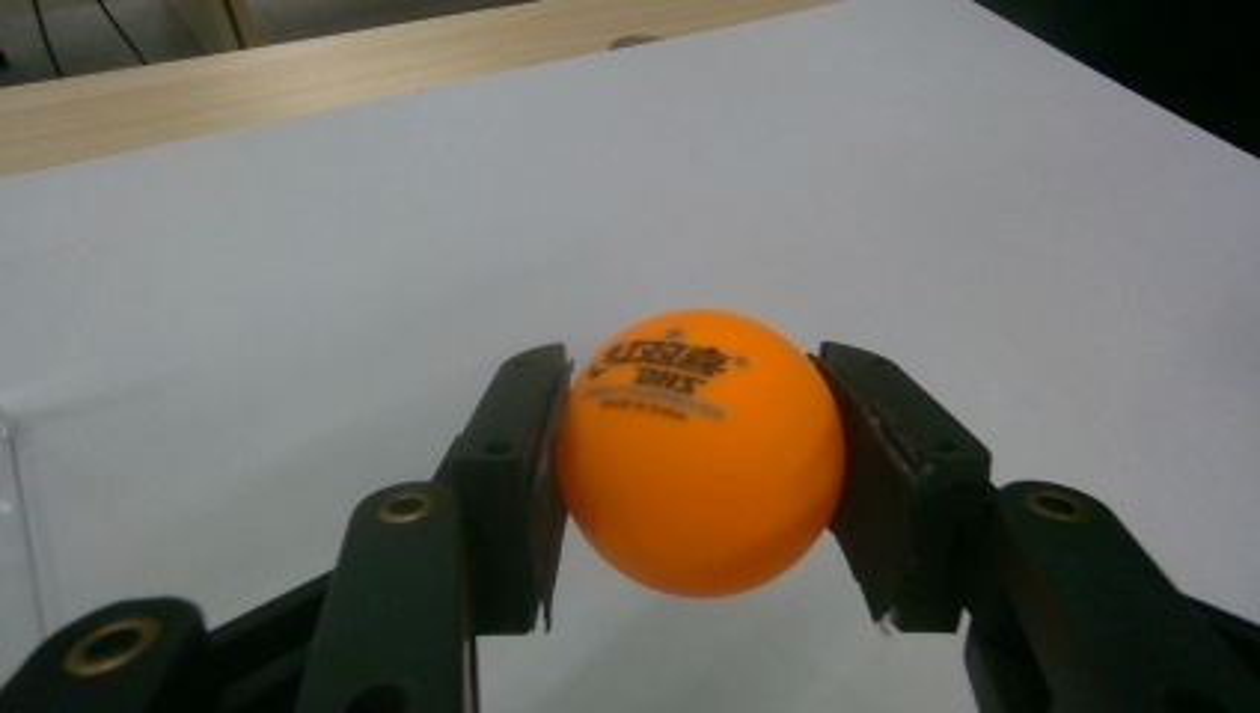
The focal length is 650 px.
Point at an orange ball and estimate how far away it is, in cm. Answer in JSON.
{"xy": [702, 441], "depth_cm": 6.8}
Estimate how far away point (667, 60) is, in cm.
34.9
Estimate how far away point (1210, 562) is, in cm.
20.5
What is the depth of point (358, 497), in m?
0.18
